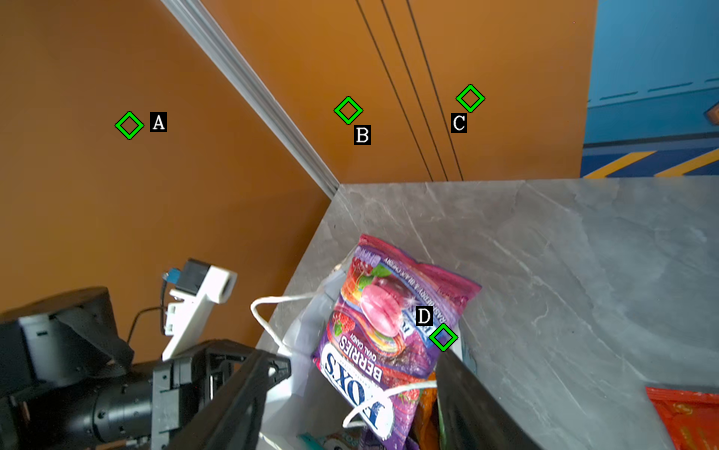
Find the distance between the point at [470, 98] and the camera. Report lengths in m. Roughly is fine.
0.43 metres.
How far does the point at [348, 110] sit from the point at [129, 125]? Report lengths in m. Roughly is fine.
That's roughly 0.42 metres.
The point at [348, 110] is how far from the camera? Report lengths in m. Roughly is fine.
Around 0.57 metres.
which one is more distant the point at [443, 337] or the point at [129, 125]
The point at [129, 125] is deeper.
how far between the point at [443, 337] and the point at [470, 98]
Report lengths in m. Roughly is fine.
I'd say 0.39 metres.
